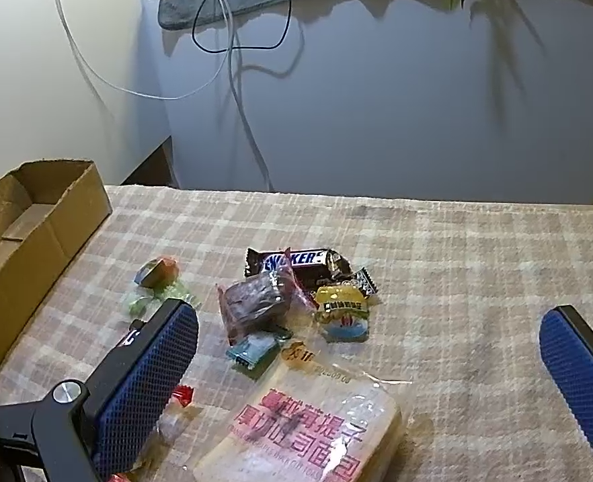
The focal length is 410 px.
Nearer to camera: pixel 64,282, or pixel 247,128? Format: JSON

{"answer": "pixel 64,282"}

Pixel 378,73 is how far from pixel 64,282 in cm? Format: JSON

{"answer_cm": 61.2}

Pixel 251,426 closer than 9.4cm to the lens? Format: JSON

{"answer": false}

